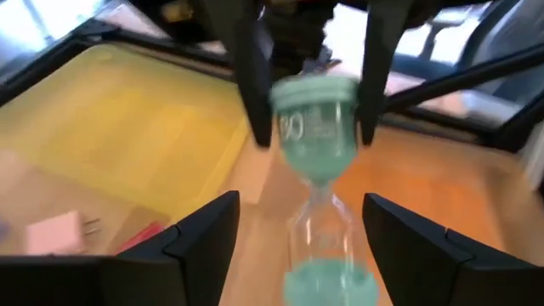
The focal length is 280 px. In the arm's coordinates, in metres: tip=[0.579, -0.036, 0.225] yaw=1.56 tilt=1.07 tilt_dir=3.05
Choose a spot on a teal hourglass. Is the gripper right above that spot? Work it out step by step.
Teal hourglass: at (316, 161)
Where the gripper would land: below the image
Gap right in the image ≈ 0.008 m
Gap up in the image ≈ 0.019 m
Image right, in the arm's axes = (cos(yaw), sin(yaw)) = (cos(1.56), sin(1.56)) = (0.011, 1.000)
Image up, in the arm's axes = (-sin(yaw), cos(yaw)) = (-1.000, 0.011)
Move = gap right × image right + gap up × image up = 0.008 × (0.011, 1.000) + 0.019 × (-1.000, 0.011) = (-0.019, 0.008) m
Target = tip + move = (0.579, -0.036) + (-0.019, 0.008) = (0.560, -0.028) m
Length of the move = √((-0.019)² + 0.008²) = 0.021 m
Lined up (within 0.02 m)? 0.021 ≥ 0.02, so no
